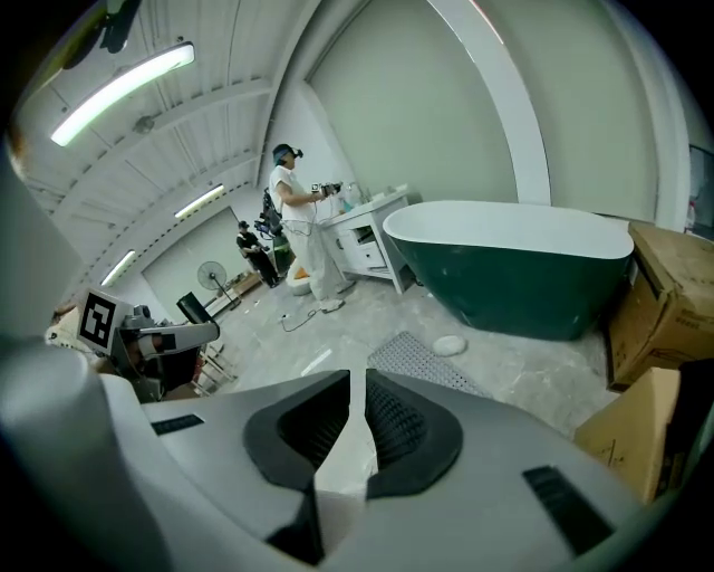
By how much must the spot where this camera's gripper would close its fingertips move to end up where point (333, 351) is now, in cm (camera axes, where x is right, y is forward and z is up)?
(-18.7, 114.6, -44.6)

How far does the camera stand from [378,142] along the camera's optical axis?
53.34 inches

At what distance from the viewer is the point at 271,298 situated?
3041mm

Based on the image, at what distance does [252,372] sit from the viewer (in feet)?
4.65

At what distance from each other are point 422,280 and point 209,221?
18.426ft

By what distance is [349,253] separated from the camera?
5.629 feet

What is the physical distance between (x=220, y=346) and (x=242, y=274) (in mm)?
2877

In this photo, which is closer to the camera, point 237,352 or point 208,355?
point 208,355

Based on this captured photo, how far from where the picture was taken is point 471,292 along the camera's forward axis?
27.88 inches

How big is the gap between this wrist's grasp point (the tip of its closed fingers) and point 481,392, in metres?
0.85

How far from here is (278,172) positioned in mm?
1241

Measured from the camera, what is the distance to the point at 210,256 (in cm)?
381.9

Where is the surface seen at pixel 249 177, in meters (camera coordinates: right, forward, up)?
(-3.188, 3.958, 3.208)

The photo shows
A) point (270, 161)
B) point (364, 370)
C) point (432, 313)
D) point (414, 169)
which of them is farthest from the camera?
point (270, 161)

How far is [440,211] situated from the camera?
3.647ft

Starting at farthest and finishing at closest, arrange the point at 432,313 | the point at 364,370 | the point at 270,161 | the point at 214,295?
the point at 214,295 → the point at 270,161 → the point at 432,313 → the point at 364,370

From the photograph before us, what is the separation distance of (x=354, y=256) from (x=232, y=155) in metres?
3.78

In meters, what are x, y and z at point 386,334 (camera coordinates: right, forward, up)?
(0.201, 1.167, -0.340)

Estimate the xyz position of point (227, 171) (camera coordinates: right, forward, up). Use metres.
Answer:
(-2.837, 2.701, 2.490)

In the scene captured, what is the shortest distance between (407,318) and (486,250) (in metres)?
0.77

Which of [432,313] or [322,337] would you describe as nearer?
[432,313]

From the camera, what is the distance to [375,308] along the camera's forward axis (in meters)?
1.47

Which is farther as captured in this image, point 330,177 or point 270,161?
point 270,161

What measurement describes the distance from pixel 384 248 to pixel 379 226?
17.6 centimetres

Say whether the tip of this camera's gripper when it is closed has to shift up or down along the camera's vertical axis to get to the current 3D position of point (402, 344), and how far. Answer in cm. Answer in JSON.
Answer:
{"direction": "down", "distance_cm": 31.5}

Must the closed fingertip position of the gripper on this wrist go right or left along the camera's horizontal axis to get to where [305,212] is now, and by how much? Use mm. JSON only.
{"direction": "left", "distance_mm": 461}

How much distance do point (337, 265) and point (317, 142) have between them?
63.85 inches
